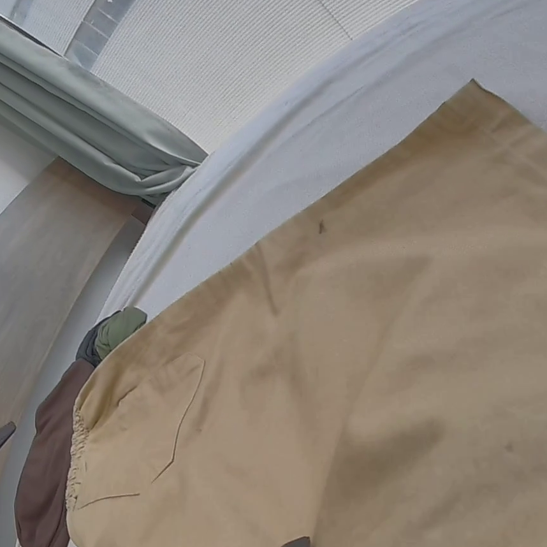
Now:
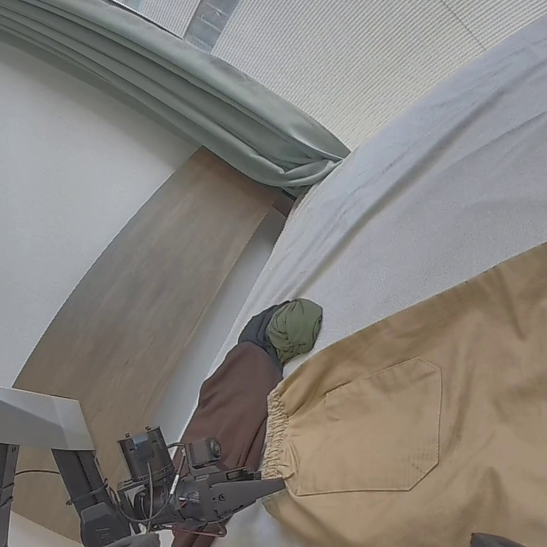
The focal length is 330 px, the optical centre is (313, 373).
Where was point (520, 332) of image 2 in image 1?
[274, 308]
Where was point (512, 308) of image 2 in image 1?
[268, 283]
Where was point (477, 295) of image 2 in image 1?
[242, 275]
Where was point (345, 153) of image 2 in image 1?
[203, 157]
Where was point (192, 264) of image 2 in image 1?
[44, 281]
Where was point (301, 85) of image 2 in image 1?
[160, 90]
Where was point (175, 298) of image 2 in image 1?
[26, 319]
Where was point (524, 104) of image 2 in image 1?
[344, 87]
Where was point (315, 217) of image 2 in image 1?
[164, 224]
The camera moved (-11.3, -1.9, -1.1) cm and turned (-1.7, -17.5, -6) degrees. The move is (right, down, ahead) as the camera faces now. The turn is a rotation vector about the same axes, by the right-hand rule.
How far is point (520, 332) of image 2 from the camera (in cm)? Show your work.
Same point in image 1: (274, 308)
Lens distortion: too large to triangulate
Estimated depth: about 22.7 cm
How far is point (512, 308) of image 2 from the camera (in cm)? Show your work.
Same point in image 1: (268, 283)
Lens distortion: too large to triangulate
Estimated depth: about 23.6 cm
